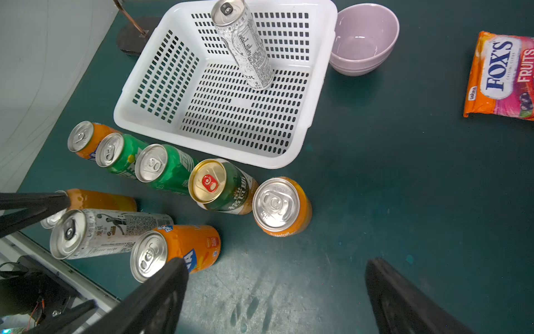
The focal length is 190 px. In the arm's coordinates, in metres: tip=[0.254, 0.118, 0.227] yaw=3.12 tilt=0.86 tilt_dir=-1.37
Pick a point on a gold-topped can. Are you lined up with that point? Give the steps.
Gold-topped can: pixel (219, 185)
Where the gripper would land, going straight down: (305, 251)
Offset right in the image ≈ -0.095 m
Offset up in the image ≈ 0.073 m
Image right, in the arm's axes = (cos(yaw), sin(yaw)) = (cos(3.12), sin(3.12)) = (-1.000, 0.022)
Image up, in the arm's axes = (-sin(yaw), cos(yaw)) = (-0.022, -1.000)
Move = offset right × image right + offset up × image up = -0.095 × (-1.000, 0.022) + 0.073 × (-0.022, -1.000) = (0.093, -0.075) m
Goal = tip + move = (0.254, 0.118) + (0.093, -0.075) = (0.347, 0.043) m
Length of the move = √(0.093² + (-0.075)²) = 0.119 m
Lined up (within 0.02 m)? 0.119 ≥ 0.02, so no
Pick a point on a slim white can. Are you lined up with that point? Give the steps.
Slim white can: pixel (107, 231)
Where the gripper would land, going straight down: (305, 251)
Offset right in the image ≈ -0.251 m
Offset up in the image ≈ 0.022 m
Image right, in the arm's axes = (cos(yaw), sin(yaw)) = (cos(3.12), sin(3.12)) = (-1.000, 0.022)
Image up, in the arm's axes = (-sin(yaw), cos(yaw)) = (-0.022, -1.000)
Move = offset right × image right + offset up × image up = -0.251 × (-1.000, 0.022) + 0.022 × (-0.022, -1.000) = (0.251, -0.028) m
Goal = tip + move = (0.254, 0.118) + (0.251, -0.028) = (0.505, 0.090) m
Length of the move = √(0.251² + (-0.028)²) = 0.253 m
Lined up (within 0.02 m)? 0.253 ≥ 0.02, so no
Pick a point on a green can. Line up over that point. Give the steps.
Green can: pixel (115, 153)
Where the gripper would land, going straight down: (305, 251)
Offset right in the image ≈ -0.284 m
Offset up in the image ≈ 0.131 m
Image right, in the arm's axes = (cos(yaw), sin(yaw)) = (cos(3.12), sin(3.12)) = (-1.000, 0.022)
Image up, in the arm's axes = (-sin(yaw), cos(yaw)) = (-0.022, -1.000)
Move = offset right × image right + offset up × image up = -0.284 × (-1.000, 0.022) + 0.131 × (-0.022, -1.000) = (0.281, -0.137) m
Goal = tip + move = (0.254, 0.118) + (0.281, -0.137) = (0.535, -0.019) m
Length of the move = √(0.281² + (-0.137)²) = 0.313 m
Lined up before the move (within 0.02 m)? 0.313 ≥ 0.02, so no
